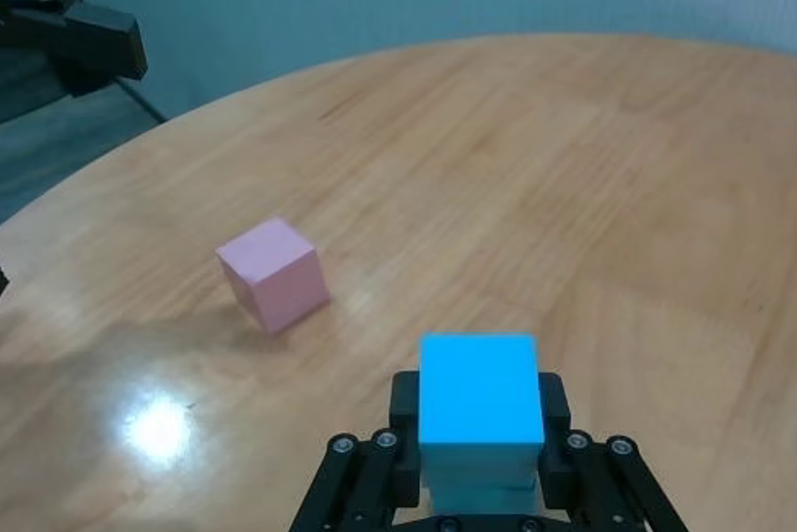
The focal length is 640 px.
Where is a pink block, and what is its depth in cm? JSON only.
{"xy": [269, 262], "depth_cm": 25.4}
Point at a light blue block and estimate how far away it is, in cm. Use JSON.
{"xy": [479, 379], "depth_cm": 14.9}
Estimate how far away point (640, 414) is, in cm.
22.2
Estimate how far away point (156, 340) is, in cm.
26.8
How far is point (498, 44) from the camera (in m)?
0.460
